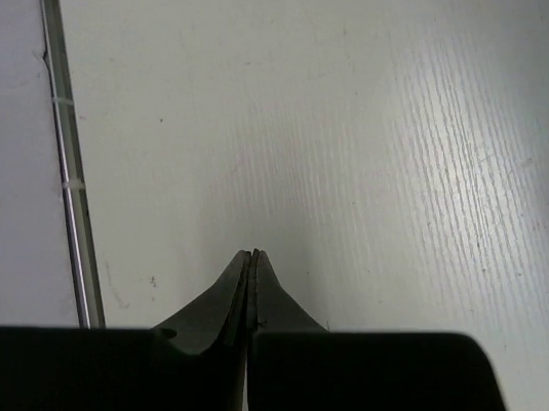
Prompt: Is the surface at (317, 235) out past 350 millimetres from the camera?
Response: No.

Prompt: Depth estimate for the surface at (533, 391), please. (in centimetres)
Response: 21.1 centimetres.

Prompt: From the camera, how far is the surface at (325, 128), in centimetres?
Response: 24.3 centimetres.

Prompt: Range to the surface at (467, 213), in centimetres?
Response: 22.2 centimetres.

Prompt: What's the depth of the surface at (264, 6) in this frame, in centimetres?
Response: 25.5 centimetres.

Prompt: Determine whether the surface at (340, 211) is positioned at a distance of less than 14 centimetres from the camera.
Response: No.

